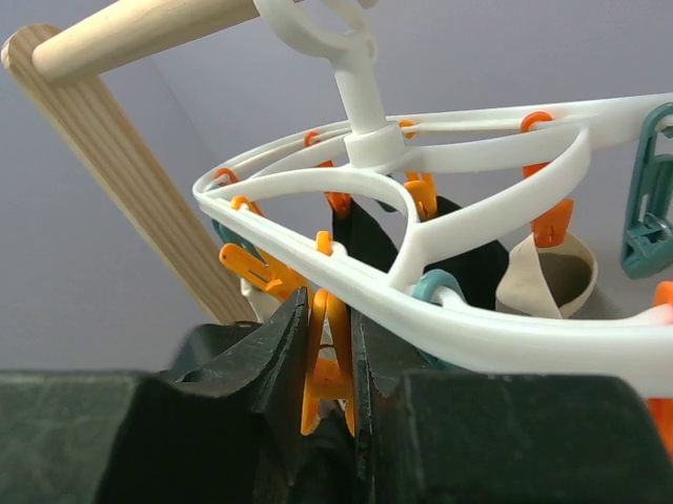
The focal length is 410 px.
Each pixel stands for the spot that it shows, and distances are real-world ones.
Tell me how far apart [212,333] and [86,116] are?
0.215 metres

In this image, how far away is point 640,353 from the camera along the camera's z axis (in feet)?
0.229

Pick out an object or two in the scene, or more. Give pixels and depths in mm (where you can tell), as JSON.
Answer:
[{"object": "white oval hanger", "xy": [473, 326]}, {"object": "orange plastic peg", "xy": [320, 389], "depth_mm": 136}]

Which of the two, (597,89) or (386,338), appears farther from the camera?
(597,89)

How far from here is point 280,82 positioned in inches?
21.41

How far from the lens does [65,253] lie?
0.573 metres

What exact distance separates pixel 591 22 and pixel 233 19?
1.035 feet

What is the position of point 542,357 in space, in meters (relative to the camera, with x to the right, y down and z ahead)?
(0.037, 0.020, 0.076)

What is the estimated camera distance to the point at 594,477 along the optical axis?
0.095 feet

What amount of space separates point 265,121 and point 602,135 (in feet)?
1.710

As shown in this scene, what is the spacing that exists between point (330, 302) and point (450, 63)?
1.234 ft

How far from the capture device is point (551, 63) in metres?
0.376

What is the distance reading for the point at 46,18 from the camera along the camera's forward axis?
53.0cm

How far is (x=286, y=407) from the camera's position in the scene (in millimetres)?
83

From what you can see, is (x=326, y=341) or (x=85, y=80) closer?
(x=326, y=341)

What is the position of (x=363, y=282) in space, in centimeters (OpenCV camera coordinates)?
(0.5, 0.9, 11.0)

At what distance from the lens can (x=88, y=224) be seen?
1.938ft

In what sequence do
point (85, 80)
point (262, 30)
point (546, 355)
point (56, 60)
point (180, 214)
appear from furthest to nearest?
point (262, 30), point (180, 214), point (85, 80), point (56, 60), point (546, 355)
